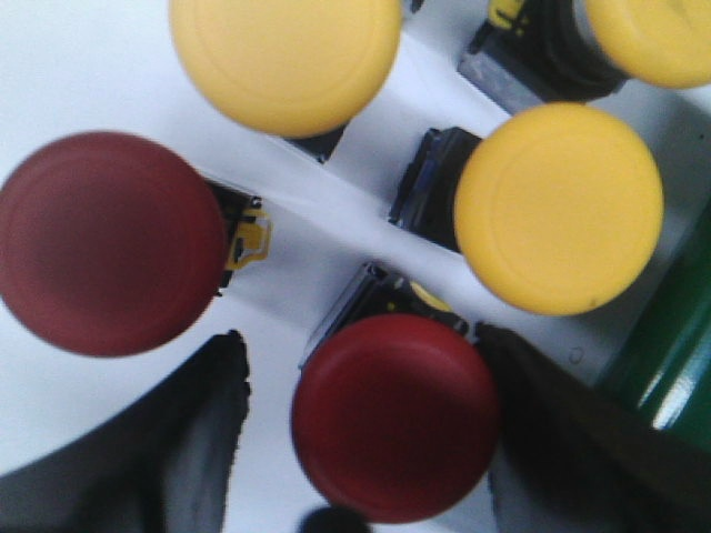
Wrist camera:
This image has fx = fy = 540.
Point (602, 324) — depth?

18.1 centimeters

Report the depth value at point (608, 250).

9.8 centimeters

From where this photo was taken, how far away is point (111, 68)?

15.8 centimeters

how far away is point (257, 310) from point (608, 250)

10.6 centimeters

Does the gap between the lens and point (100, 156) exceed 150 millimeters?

No

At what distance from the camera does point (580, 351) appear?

18.1 centimeters

